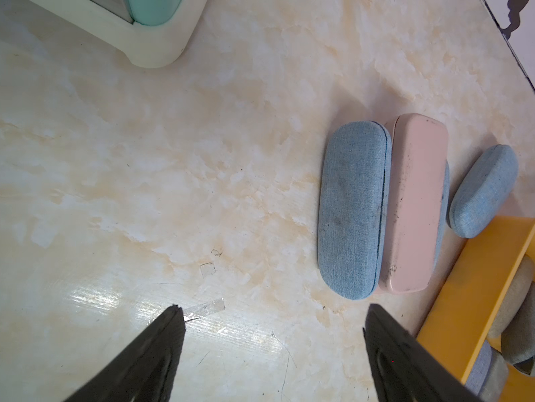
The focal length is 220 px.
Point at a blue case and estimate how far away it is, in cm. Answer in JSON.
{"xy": [354, 194], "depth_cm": 19.6}
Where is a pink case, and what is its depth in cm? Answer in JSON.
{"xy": [419, 134], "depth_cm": 20.4}
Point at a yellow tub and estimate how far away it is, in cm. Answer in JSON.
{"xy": [454, 330], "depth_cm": 28.5}
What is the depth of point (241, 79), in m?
0.198
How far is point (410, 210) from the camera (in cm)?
20.5
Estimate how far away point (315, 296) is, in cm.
24.6
